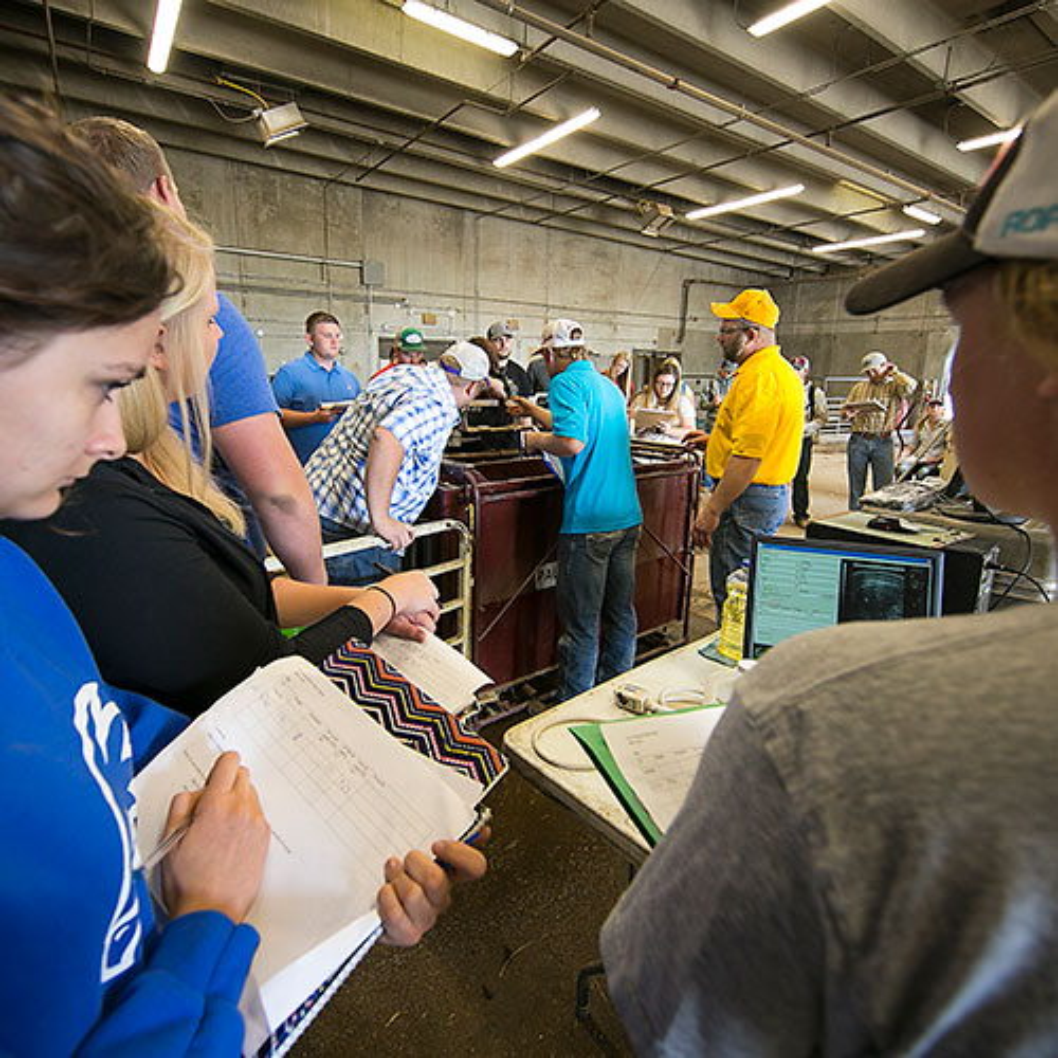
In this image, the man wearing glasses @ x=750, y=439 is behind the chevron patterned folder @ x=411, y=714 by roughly 149.1 centimetres.
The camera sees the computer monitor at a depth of 119.0 centimetres.
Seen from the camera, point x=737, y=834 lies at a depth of 45.9 centimetres.
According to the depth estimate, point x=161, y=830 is 71.4 centimetres from the camera.
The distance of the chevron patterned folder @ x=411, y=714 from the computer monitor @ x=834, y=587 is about 73.6 centimetres.
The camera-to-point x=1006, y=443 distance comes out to 49.8 centimetres.
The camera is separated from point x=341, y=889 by 69.8 centimetres.
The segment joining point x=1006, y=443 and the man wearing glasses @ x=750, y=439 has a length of 194.5 centimetres.
